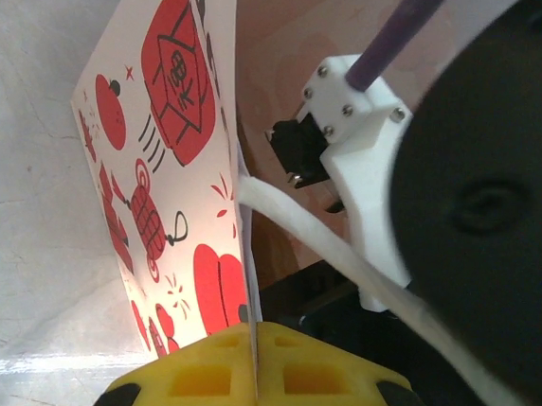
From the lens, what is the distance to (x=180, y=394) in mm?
68

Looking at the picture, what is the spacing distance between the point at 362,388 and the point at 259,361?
0.063 feet

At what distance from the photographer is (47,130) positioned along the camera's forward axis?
0.260 metres

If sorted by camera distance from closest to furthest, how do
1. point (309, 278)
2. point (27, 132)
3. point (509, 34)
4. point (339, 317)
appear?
point (509, 34)
point (339, 317)
point (309, 278)
point (27, 132)

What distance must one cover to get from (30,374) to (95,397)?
5.1cm

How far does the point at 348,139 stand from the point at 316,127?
1.1 centimetres

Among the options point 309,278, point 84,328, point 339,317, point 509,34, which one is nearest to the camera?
point 509,34

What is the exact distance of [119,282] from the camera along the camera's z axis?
0.941 ft

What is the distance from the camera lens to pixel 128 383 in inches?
2.44

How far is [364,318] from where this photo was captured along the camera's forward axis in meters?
0.120

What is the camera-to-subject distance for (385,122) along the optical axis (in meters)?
0.124

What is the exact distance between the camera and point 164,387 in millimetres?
62

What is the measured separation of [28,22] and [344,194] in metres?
0.267

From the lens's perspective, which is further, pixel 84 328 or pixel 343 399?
pixel 84 328

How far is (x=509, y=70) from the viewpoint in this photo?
45 mm

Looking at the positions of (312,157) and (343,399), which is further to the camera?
(312,157)

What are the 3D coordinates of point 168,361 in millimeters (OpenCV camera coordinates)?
(-20, 30, 70)

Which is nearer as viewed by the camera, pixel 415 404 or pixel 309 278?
pixel 415 404

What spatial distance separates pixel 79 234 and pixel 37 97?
103mm

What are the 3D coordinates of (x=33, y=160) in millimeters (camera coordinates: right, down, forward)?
(-169, -30, 256)

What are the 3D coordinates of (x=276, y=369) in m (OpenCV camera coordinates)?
(0.001, 0.030, 0.068)

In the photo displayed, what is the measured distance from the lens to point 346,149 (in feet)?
0.394
